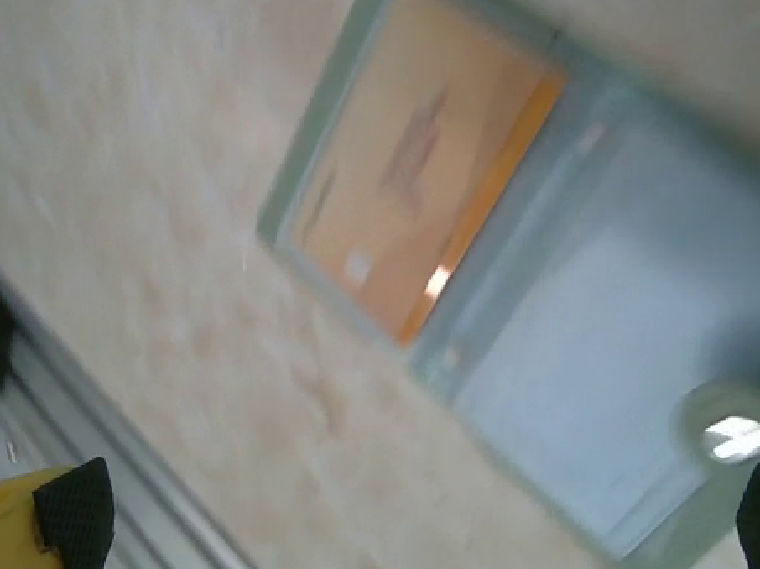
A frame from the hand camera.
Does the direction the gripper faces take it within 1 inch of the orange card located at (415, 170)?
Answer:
yes
